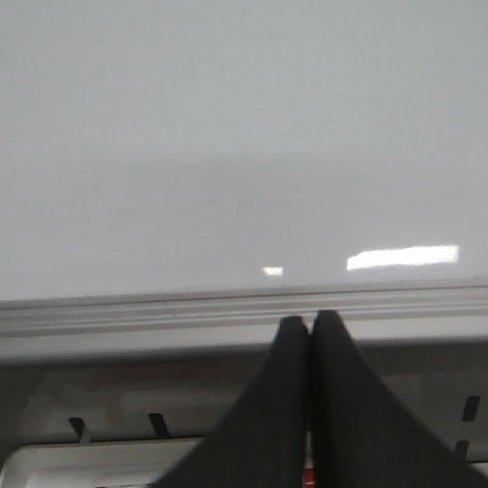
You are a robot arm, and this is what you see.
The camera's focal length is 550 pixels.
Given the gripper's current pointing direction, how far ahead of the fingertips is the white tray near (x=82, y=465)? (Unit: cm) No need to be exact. 13 cm.
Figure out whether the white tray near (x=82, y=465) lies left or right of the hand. Left.
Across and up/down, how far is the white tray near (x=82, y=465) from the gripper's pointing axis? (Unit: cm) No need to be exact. Left: 12 cm; down: 16 cm.
